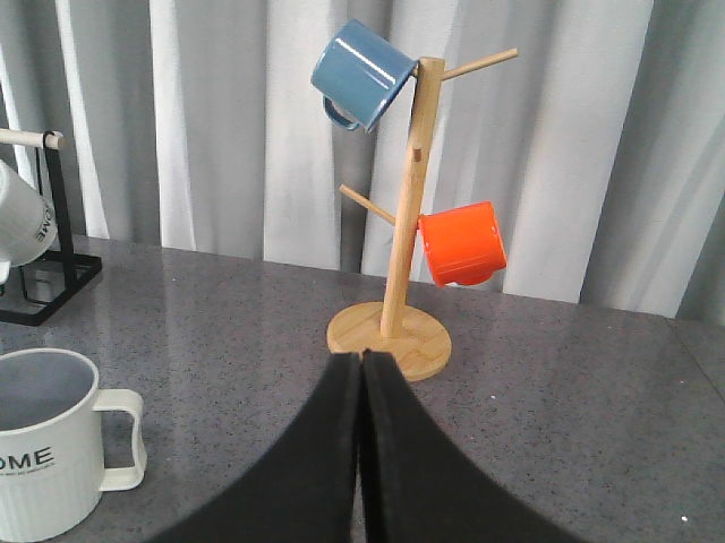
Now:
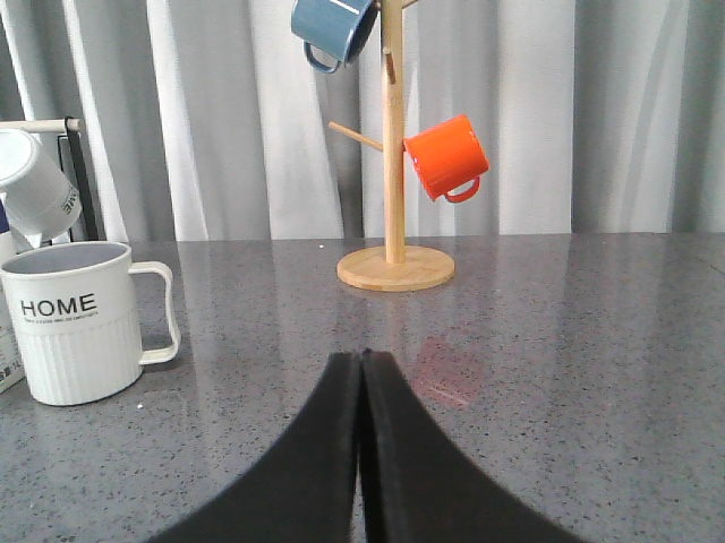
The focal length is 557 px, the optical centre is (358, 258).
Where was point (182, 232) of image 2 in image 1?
[169, 238]
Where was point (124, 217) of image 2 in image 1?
[106, 213]
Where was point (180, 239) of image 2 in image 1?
[166, 245]
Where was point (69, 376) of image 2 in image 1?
[20, 521]
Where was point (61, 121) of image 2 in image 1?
[40, 136]
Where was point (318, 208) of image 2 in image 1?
[317, 237]
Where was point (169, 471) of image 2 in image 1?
out of view
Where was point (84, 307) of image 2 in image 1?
[39, 460]
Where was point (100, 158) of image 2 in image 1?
[83, 150]
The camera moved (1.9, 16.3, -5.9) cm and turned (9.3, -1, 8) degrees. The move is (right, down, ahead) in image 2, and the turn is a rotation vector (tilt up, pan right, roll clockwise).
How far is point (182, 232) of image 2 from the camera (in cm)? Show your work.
In image 1: (169, 238)
Lens distortion: small
Corrected for the turn = (169, 238) rotated by (-9.3, 1, -8) degrees = (183, 354)
Disparity in y = 354 - 232 = 122 px
Pixels from centre = 354 - 258 = 96 px
Depth = (focal length * move down - pixels from centre * move ahead) / disparity = (557 * 16.3 - 96 * (-5.9)) / 122 = (9079.1 - (-566.4)) / 122 = 9645.5 / 122 = 79.1 cm
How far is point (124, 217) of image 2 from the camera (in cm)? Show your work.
In image 1: (106, 213)
Lens distortion: small
Corrected for the turn = (106, 213) rotated by (-9.3, 1, -8) degrees = (119, 338)
Disparity in y = 338 - 217 = 121 px
Pixels from centre = 338 - 258 = 80 px
Depth = (focal length * move down - pixels from centre * move ahead) / disparity = (557 * 16.3 - 80 * (-5.9)) / 121 = (9079.1 - (-472)) / 121 = 9551.1 / 121 = 78.9 cm
